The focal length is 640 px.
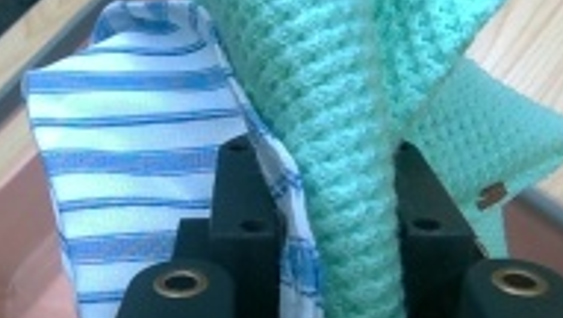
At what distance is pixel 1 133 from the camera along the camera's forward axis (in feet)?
0.954

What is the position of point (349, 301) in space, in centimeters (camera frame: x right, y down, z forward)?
(0.9, 1.8, 8.0)

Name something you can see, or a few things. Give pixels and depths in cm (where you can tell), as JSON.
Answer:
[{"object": "green waffle cloth", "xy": [337, 63], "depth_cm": 8.2}, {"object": "blue-striped white cloth", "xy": [137, 157]}]

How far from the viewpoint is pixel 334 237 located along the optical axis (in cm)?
8.1

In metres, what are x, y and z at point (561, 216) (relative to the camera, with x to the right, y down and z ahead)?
(0.090, 0.019, 0.208)

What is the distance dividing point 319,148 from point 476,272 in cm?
2.4

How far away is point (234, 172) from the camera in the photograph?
0.097m

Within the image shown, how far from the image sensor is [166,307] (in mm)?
69

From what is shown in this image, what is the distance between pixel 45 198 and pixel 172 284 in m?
0.273

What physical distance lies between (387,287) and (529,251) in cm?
15.7

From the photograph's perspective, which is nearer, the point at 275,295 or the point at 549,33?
the point at 275,295

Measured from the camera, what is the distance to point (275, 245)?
81 millimetres

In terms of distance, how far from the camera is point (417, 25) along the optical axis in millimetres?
101

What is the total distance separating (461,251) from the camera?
0.267ft

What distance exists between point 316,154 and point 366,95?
10 millimetres

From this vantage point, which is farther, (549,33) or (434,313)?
(549,33)

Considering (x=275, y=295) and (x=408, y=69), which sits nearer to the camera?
(x=275, y=295)

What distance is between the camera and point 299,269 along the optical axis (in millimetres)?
80
